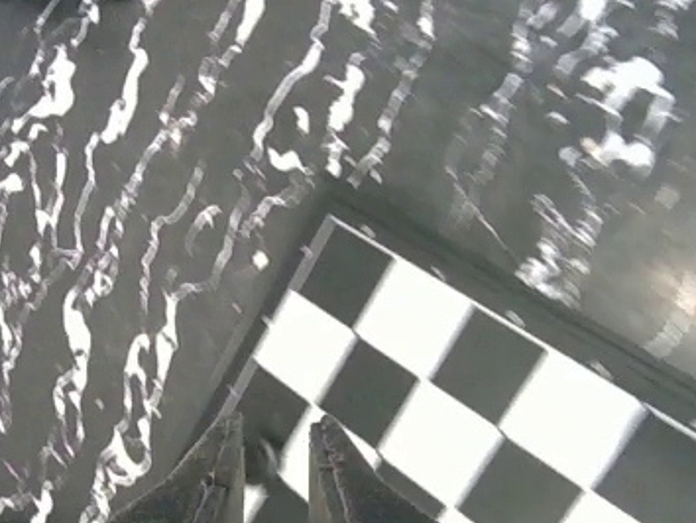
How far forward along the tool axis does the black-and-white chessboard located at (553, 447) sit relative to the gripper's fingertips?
Looks like 0.068 m.
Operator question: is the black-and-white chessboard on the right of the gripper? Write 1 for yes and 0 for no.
1
